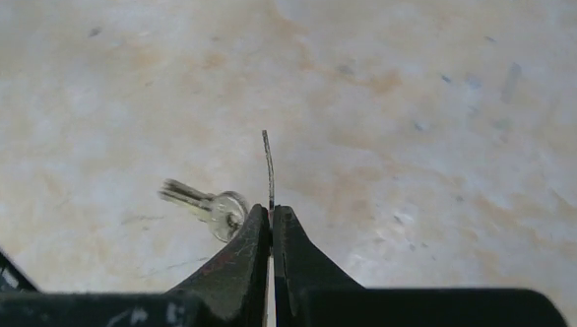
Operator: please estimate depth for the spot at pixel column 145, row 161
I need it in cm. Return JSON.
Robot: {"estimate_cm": 29.0}
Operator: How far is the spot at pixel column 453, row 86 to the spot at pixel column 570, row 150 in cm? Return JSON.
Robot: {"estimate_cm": 8.2}
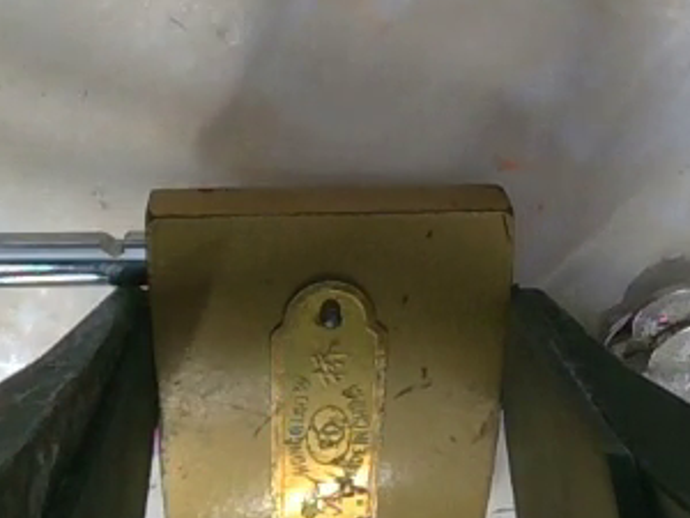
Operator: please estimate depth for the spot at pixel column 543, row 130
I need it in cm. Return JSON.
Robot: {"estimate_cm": 14.0}
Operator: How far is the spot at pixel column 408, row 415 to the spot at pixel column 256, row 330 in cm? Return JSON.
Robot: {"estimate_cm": 2.7}
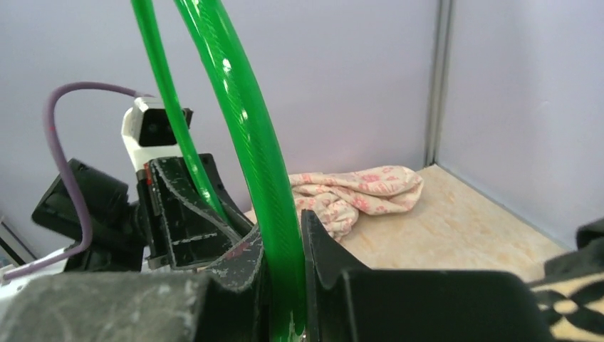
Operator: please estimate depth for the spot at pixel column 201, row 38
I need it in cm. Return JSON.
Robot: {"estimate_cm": 8.0}
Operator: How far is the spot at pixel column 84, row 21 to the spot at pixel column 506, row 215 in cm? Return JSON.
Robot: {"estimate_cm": 91.5}
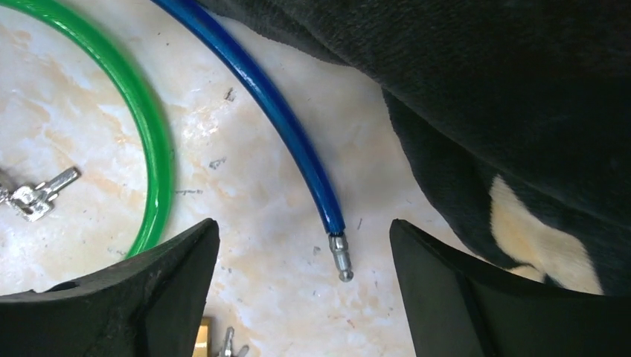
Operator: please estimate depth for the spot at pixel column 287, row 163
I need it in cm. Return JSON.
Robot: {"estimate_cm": 18.3}
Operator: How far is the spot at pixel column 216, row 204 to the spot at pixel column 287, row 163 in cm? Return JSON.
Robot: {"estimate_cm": 4.8}
